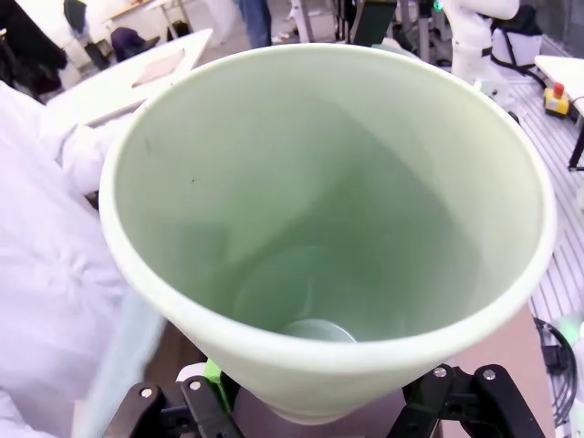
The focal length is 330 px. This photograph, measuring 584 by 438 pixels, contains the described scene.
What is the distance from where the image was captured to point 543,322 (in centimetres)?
44.6

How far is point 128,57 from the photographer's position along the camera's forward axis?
3.071m

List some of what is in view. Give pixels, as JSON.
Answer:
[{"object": "pale green cup", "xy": [318, 210]}]

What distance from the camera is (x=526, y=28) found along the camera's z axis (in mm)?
1551

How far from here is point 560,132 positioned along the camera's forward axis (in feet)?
2.312

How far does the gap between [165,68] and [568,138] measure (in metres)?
1.419

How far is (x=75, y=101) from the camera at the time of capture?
1.295 metres

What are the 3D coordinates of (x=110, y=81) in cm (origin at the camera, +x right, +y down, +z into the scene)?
(-84.4, -66.4, 128.7)

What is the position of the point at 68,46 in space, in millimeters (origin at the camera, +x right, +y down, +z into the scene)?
(-3039, -2412, 3320)

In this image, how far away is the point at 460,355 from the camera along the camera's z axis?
13.88 inches

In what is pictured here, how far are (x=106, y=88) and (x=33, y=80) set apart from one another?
1.731 meters

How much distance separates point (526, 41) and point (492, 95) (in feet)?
5.340

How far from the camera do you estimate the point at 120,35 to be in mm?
2882

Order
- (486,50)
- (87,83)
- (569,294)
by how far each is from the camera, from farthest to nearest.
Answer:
(87,83) → (486,50) → (569,294)

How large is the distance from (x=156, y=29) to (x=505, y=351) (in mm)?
4474

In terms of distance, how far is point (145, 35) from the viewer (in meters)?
3.463

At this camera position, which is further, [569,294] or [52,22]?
[52,22]

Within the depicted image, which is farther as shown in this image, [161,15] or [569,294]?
[161,15]
